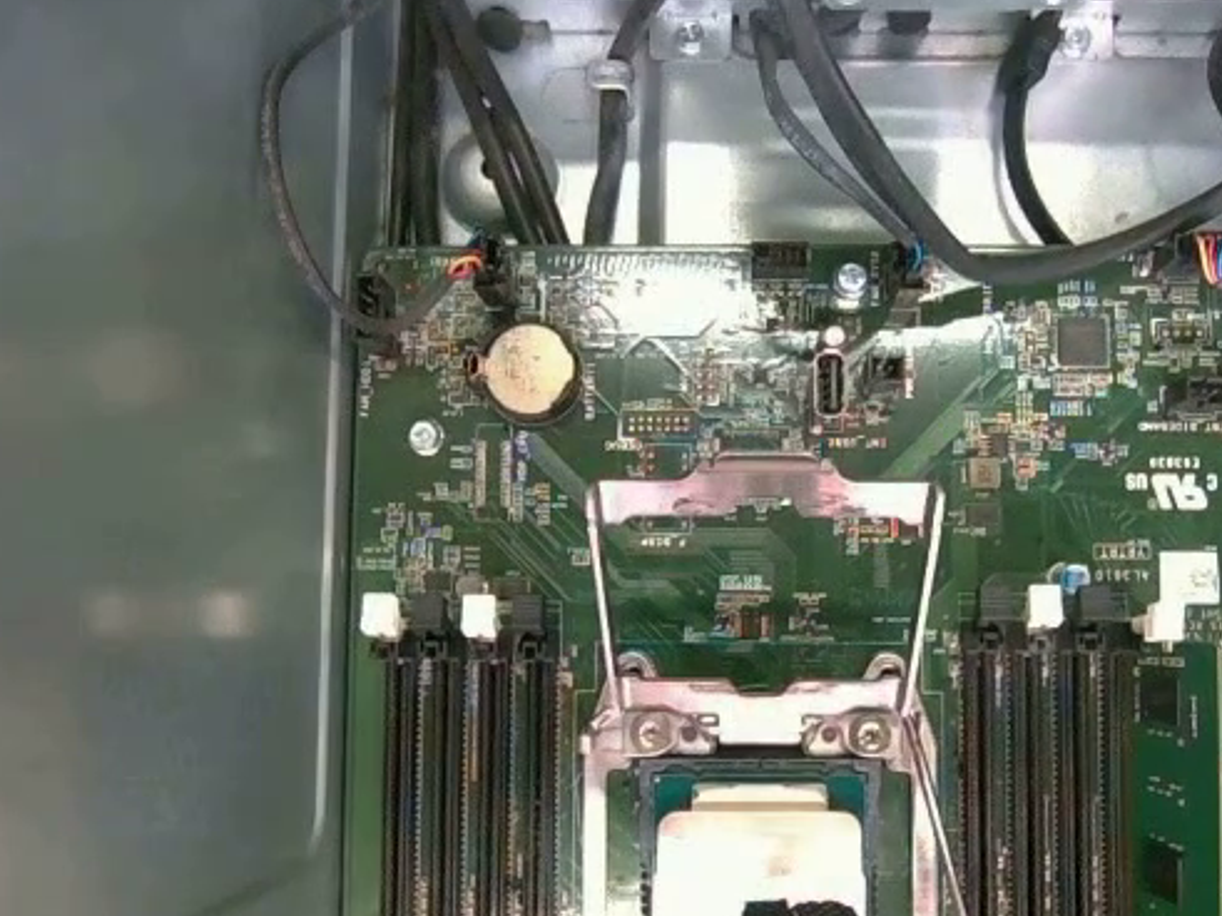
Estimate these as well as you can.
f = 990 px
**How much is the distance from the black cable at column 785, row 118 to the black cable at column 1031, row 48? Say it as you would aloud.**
Six centimetres.

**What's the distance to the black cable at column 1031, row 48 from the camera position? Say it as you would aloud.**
Twenty-three centimetres.

